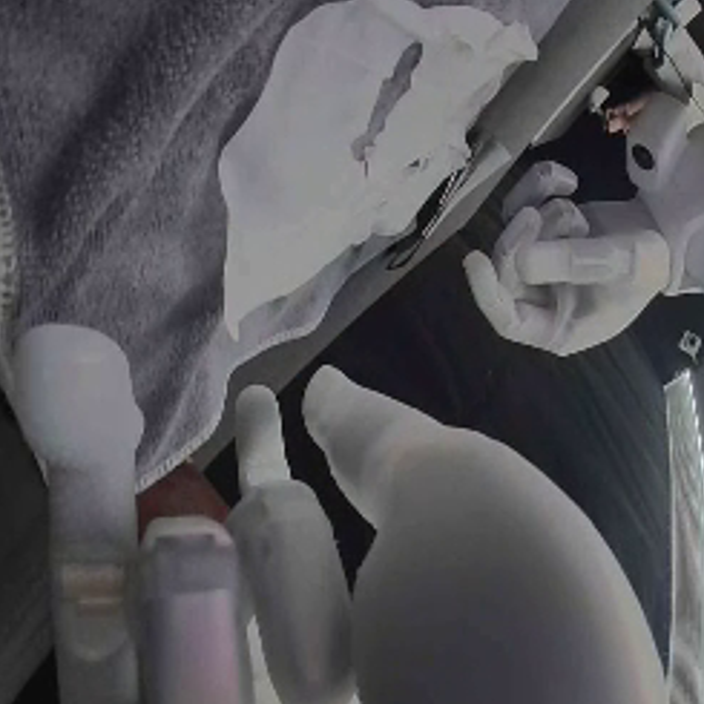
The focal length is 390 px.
Q1. In terms of distance to the camera, which is greater: the point at (581,397) or the point at (90,300)?
A1. That's the point at (581,397).

Q2. Say whether the point at (156,466) is located less than 40 cm from the camera that shot this. (yes/no)
A2. yes

Q3. Along the viewing direction, how far away is the point at (366,216)?
A3. The point at (366,216) sits about 22.4 cm away.

Q4. what is distance of the point at (285,139) to the camera
A4. I'd estimate 11.9 cm.

Q5. Camera distance of the point at (438,53)?
A5. The point at (438,53) sits about 15.4 cm away.

Q6. Estimate the true distance between the point at (90,300) and the point at (581,397).
A6. Best guess: 161.6 cm.

Q7. Work out how far the point at (147,202) is from the camera's viewpoint.
A7. I'd estimate 8.9 cm.

